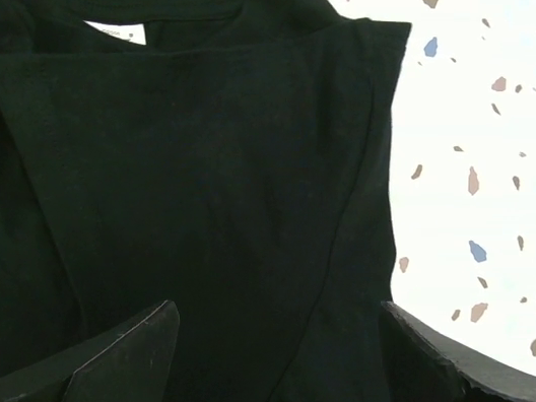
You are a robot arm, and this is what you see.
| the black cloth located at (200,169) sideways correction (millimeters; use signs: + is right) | -42 |
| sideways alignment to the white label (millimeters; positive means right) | -76 |
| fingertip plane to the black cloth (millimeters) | 86 |
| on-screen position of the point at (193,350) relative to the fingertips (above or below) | below |
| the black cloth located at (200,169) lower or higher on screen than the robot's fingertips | higher |
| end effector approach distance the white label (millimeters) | 134 |
